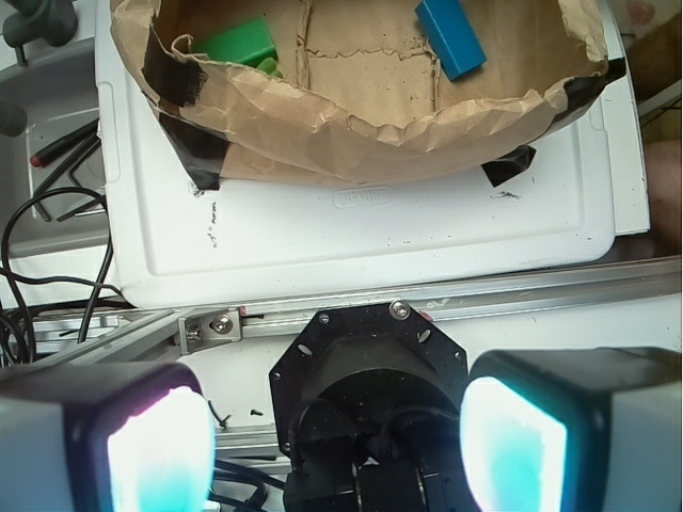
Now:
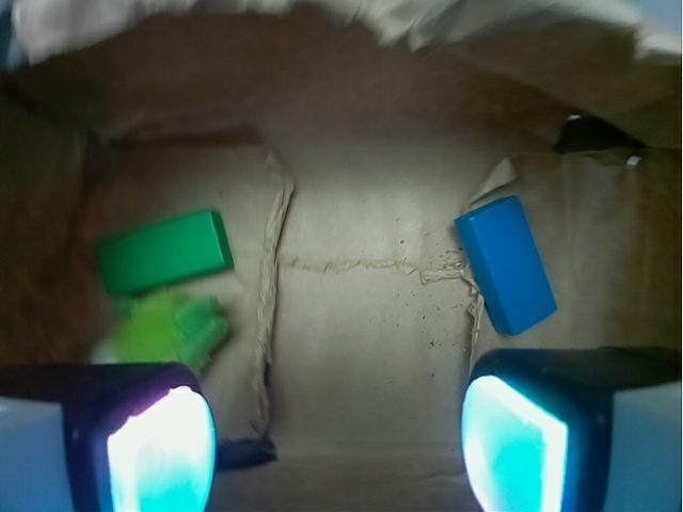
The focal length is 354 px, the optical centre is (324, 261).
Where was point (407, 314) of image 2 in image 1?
[392, 80]
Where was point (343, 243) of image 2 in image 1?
[347, 38]
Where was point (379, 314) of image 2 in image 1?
[374, 82]
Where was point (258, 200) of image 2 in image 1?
[289, 15]
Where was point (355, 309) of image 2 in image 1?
[359, 80]
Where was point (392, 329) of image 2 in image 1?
[384, 90]
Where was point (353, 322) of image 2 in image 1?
[358, 89]
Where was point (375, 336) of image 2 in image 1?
[373, 96]
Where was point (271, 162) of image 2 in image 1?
out of view
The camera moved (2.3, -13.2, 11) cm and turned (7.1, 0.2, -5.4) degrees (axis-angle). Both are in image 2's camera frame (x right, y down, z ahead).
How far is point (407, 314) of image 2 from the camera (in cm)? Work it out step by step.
Match in image 1: (392, 80)
Lens distortion: small
Corrected for the turn = (392, 80) rotated by (-7.1, -0.2, 5.4) degrees = (401, 139)
Shift in y = 139 − 314 = -175 px
Pixels from centre = 139 − 261 = -122 px
Depth = (focal length × move down − pixels from centre × move ahead) ÷ shift = (354 × (-13.2) − (-122) × 11) ÷ (-175) = (-4672.8 − (-1342)) ÷ (-175) = -3330.8 ÷ (-175) = 19.0 cm
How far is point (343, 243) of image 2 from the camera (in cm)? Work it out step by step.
Match in image 1: (347, 38)
Lens distortion: too large to triangulate
Depth ≈ 18.4 cm
